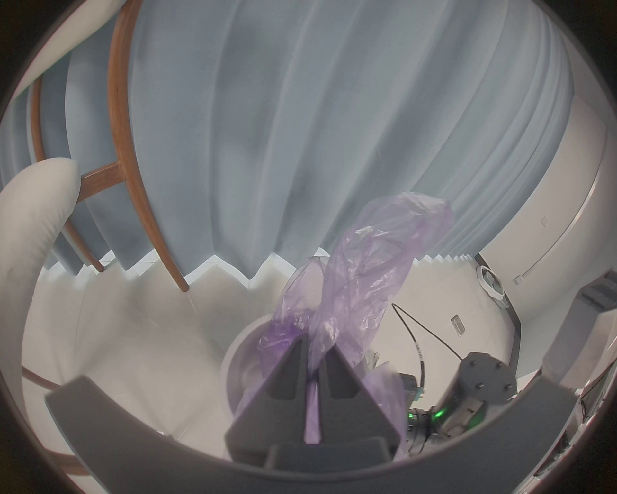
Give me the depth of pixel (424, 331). Around 0.591 m
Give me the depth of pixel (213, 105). Around 0.192 m
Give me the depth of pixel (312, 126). Around 0.275 m
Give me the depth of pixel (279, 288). Around 0.540 m
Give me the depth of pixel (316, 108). Around 0.250 m
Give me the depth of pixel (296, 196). Around 0.387 m
